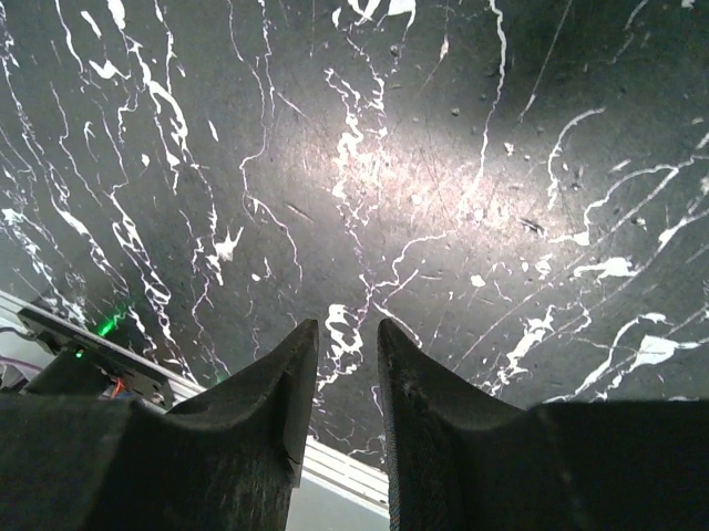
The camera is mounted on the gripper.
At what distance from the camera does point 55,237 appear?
34.5 cm
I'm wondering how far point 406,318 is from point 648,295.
11.3 cm
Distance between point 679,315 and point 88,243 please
37.3 cm
